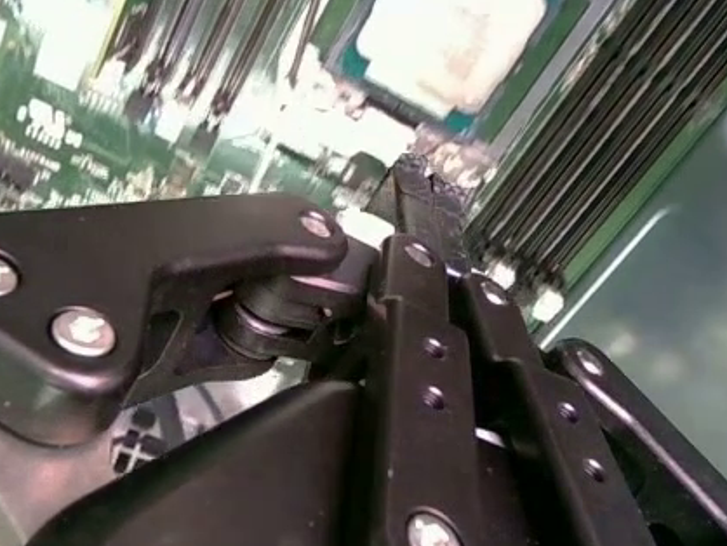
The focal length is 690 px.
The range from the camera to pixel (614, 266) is 0.24 metres.
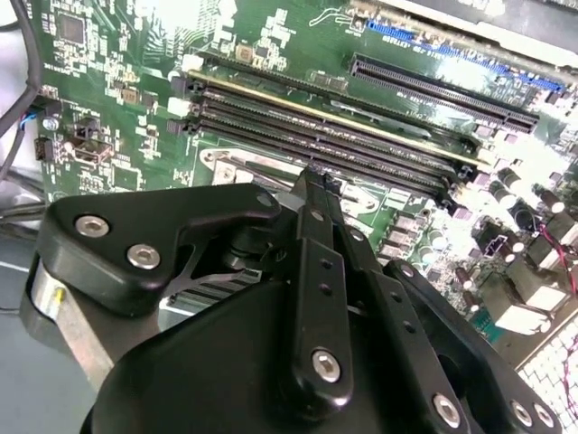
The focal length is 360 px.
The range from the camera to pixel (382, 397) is 0.07 metres.
